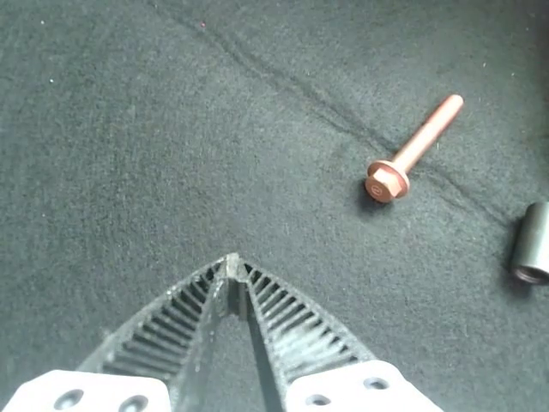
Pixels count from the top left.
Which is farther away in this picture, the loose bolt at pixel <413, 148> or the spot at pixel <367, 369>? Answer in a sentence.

Between the loose bolt at pixel <413, 148> and the spot at pixel <367, 369>, the object deeper in the scene is the loose bolt at pixel <413, 148>.

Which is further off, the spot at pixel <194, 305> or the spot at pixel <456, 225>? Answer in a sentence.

Comparing how far the spot at pixel <194, 305> and the spot at pixel <456, 225> are from the camera, the farther is the spot at pixel <456, 225>.

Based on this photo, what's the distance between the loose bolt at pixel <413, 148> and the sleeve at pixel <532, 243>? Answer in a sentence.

The straight-line distance between the loose bolt at pixel <413, 148> and the sleeve at pixel <532, 243> is 6 cm.

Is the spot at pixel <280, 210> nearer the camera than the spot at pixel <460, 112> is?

yep

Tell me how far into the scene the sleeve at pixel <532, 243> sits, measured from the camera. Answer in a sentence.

The depth of the sleeve at pixel <532, 243> is 16 cm.

